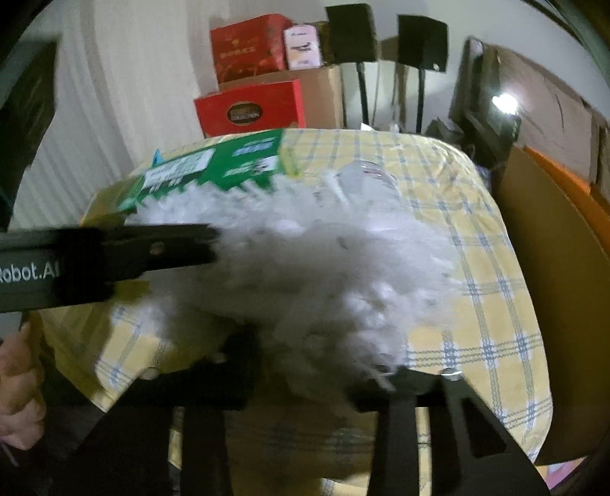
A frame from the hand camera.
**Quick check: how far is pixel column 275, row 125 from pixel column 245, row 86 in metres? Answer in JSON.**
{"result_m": 0.158}

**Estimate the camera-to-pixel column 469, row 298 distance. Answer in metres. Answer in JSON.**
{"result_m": 0.134}

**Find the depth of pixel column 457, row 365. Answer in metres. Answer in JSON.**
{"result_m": 0.106}

